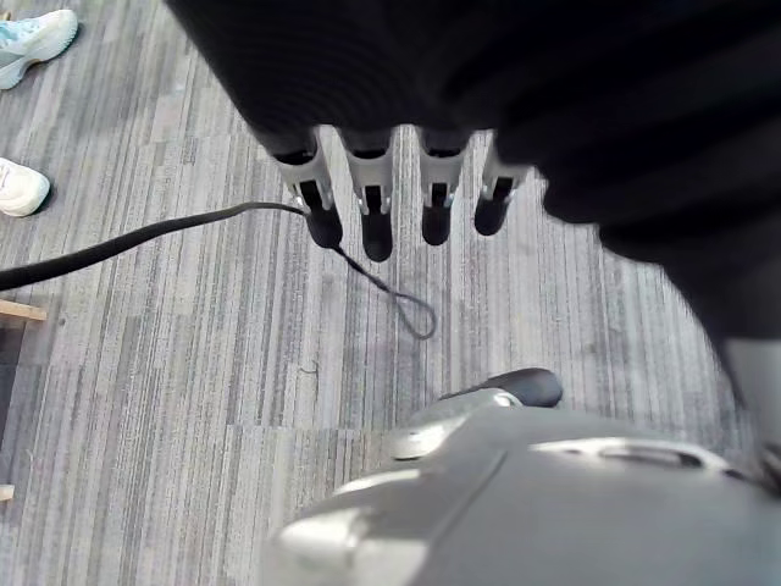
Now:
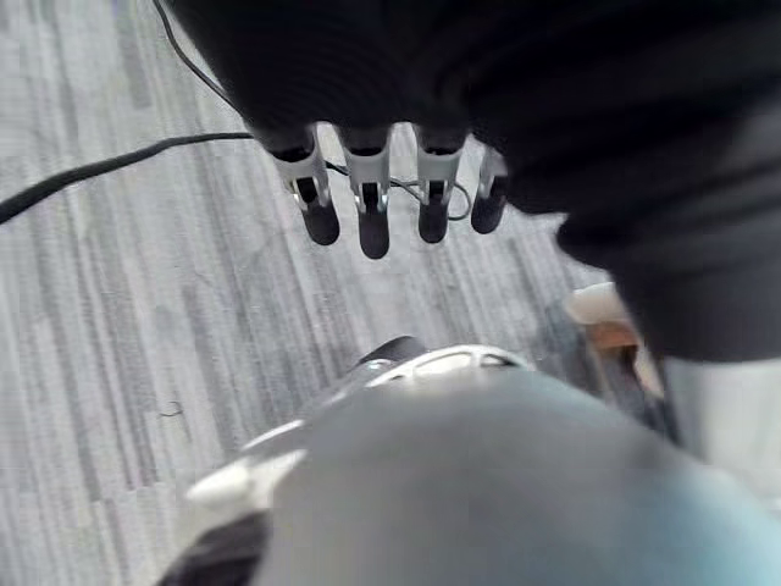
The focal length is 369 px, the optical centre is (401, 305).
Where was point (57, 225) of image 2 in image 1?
[269, 187]
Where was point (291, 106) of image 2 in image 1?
on the gripper
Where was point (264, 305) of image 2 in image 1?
[412, 299]
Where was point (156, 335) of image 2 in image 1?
[316, 299]
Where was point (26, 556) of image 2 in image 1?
[164, 449]
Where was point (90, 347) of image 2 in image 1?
[264, 294]
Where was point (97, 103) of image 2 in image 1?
hidden
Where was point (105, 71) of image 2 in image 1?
hidden
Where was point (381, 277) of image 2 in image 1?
[535, 304]
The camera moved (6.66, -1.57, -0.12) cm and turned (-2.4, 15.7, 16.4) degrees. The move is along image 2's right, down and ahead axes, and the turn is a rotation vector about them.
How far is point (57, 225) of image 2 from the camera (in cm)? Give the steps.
Match in image 1: (269, 187)
Lens distortion: small
Without the rotation = (269, 187) rotated by (2.4, -15.7, -16.4) degrees = (99, 214)
Shift in x = 99 - 57 = 42 px
Pixels from centre = 99 - 401 = -302 px
Depth = (focal length * move right - pixels from centre * move ahead) / shift = (369 * 6.66 - (-302) * (-0.12)) / 42 = (2457.54 - 36.24) / 42 = 2421.3 / 42 = 57.7 cm
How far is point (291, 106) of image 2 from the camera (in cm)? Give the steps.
Match in image 1: it moves with the camera, so can't triangulate
Depth ~ 7.8 cm
